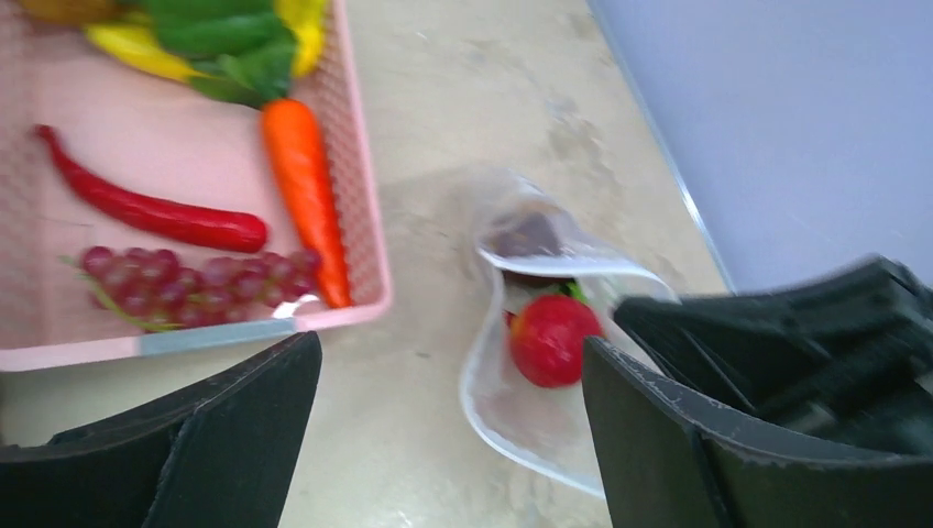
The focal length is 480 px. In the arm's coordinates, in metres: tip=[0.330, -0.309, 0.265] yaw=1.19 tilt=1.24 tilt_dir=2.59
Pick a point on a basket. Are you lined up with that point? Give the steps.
Basket: pixel (166, 142)
Where the gripper would land if it went straight down: (312, 402)
Offset right in the picture ≈ -0.131 m
Offset up in the picture ≈ 0.182 m
Picture right, in the arm's axes = (cos(yaw), sin(yaw)) = (cos(1.19), sin(1.19)) = (0.372, 0.928)
Picture up, in the arm's axes = (-sin(yaw), cos(yaw)) = (-0.928, 0.372)
Move = offset right × picture right + offset up × picture up = -0.131 × (0.372, 0.928) + 0.182 × (-0.928, 0.372) = (-0.218, -0.054) m
Goal = tip + move = (0.330, -0.309) + (-0.218, -0.054) = (0.112, -0.363) m
Distance to move = √((-0.218)² + (-0.054)²) = 0.225 m
Lined up (within 0.02 m)? 0.225 ≥ 0.02, so no
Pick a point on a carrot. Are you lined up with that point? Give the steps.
Carrot: pixel (293, 138)
Where the gripper would land if it went straight down: (312, 402)
Offset right in the picture ≈ -0.045 m
Offset up in the picture ≈ 0.190 m
Picture right, in the arm's axes = (cos(yaw), sin(yaw)) = (cos(1.19), sin(1.19)) = (0.372, 0.928)
Picture up, in the arm's axes = (-sin(yaw), cos(yaw)) = (-0.928, 0.372)
Move = offset right × picture right + offset up × picture up = -0.045 × (0.372, 0.928) + 0.190 × (-0.928, 0.372) = (-0.193, 0.029) m
Goal = tip + move = (0.330, -0.309) + (-0.193, 0.029) = (0.137, -0.280) m
Distance to move = √((-0.193)² + 0.029²) = 0.195 m
Lined up (within 0.02 m)? 0.195 ≥ 0.02, so no
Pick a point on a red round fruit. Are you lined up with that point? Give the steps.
Red round fruit: pixel (552, 327)
Where the gripper would land if it went straight down: (312, 402)
Offset right in the picture ≈ 0.159 m
Offset up in the picture ≈ 0.057 m
Picture right, in the arm's axes = (cos(yaw), sin(yaw)) = (cos(1.19), sin(1.19)) = (0.372, 0.928)
Picture up, in the arm's axes = (-sin(yaw), cos(yaw)) = (-0.928, 0.372)
Move = offset right × picture right + offset up × picture up = 0.159 × (0.372, 0.928) + 0.057 × (-0.928, 0.372) = (0.006, 0.169) m
Goal = tip + move = (0.330, -0.309) + (0.006, 0.169) = (0.336, -0.140) m
Distance to move = √(0.006² + 0.169²) = 0.169 m
Lined up (within 0.02 m)? 0.169 ≥ 0.02, so no
